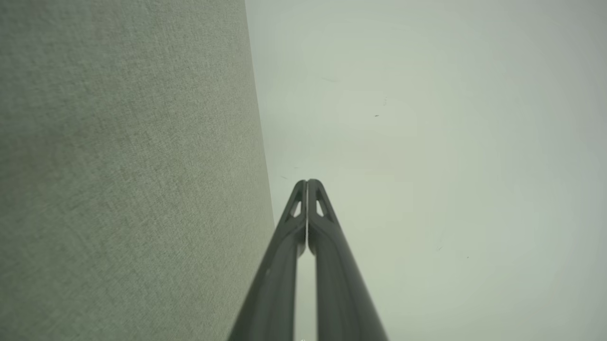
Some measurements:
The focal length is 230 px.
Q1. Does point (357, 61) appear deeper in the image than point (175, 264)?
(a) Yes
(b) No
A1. a

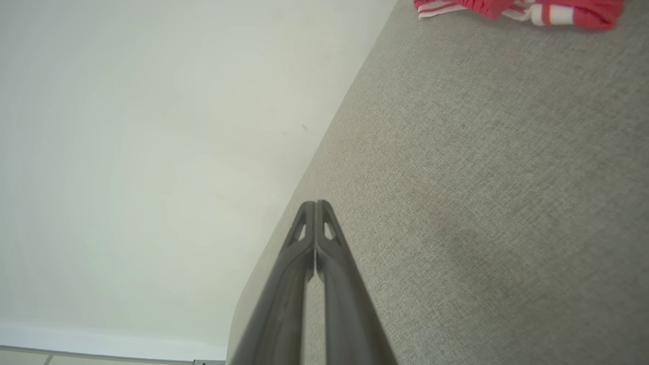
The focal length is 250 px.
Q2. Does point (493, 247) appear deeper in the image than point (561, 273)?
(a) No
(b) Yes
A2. b

